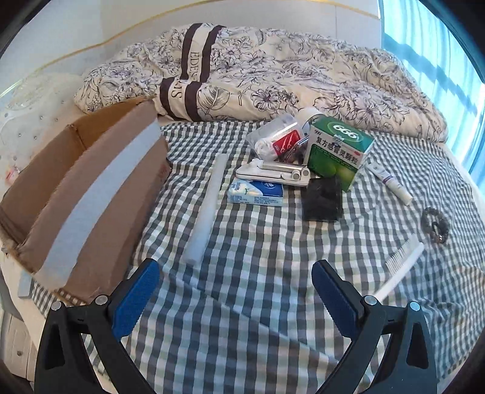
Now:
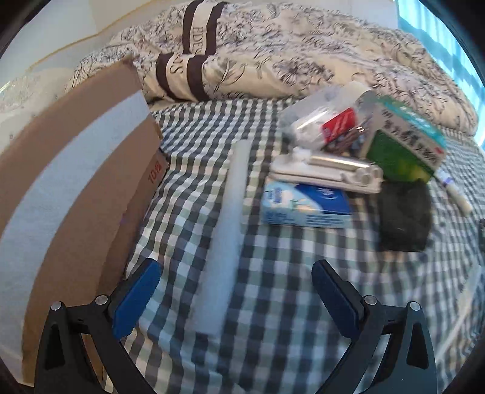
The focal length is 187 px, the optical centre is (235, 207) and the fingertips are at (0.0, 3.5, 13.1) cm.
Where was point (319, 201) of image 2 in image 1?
[262, 189]
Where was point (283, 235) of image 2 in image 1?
[240, 209]
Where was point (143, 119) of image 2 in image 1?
[157, 139]
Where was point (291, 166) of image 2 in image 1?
[249, 170]
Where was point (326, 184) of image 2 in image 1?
[271, 180]
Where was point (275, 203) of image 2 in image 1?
[235, 190]
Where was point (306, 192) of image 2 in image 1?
[256, 185]
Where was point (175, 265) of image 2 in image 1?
[176, 226]
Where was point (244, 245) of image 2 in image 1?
[217, 215]
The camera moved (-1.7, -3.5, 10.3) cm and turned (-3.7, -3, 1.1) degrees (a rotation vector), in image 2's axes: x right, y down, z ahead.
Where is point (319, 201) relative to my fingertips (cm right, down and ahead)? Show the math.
Match in image 1: (262, 189)
Lens distortion: too large to triangulate
Depth ≈ 13.6 cm
Right of the camera ≈ 6.6 cm
Down from the camera ≈ -0.5 cm
Offset = (right, down, depth) - fingertips = (6.6, -0.5, 13.6) - (0.0, 3.5, 13.1) = (6.6, -4.0, 0.5) cm
Between the fingers? no
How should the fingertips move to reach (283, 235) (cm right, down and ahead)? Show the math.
Match in image 1: (240, 209)
Lens distortion: small
Corrected for the turn = (240, 209) rotated by (3.7, 3, -1.1) degrees = (250, 197)
Shift in y = 197 - 235 = -38 px
Pixels from centre = 197 - 207 = -10 px
Depth = (focal length × move down - pixels from centre × move ahead) / shift = (187 × (-3.5) - (-10) × 10.3) / (-38) = (-654.5 - (-103)) / (-38) = -551.5 / (-38) = 14.5 cm
Right of the camera = (x - centre x) × depth / focal length = (283 - 235) × 14.5 / 187 = 3.7 cm
Down from the camera = (y - centre y) × depth / focal length = (235 - 207) × 14.5 / 187 = 2.2 cm
Offset = (right, down, depth) - fingertips = (3.7, 2.2, 14.5) - (0.0, 3.5, 13.1) = (3.7, -1.3, 1.4) cm
Between the fingers? no
